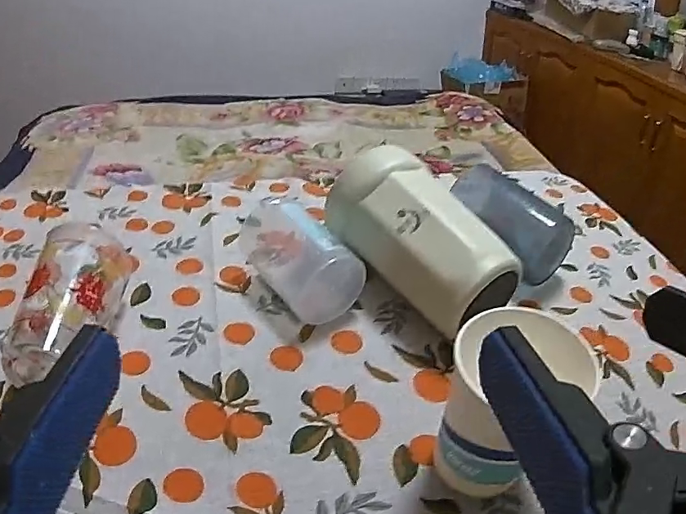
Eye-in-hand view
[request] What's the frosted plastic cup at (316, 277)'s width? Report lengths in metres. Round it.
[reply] About 0.05 m across.
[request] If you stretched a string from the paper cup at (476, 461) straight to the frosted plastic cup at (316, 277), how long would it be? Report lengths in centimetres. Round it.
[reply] About 15 cm.
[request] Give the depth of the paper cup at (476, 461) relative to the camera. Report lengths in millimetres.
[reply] 195 mm, roughly.
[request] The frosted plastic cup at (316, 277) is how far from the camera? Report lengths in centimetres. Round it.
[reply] 31 cm, roughly.
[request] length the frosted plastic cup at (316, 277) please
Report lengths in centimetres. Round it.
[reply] Probably 10 cm.
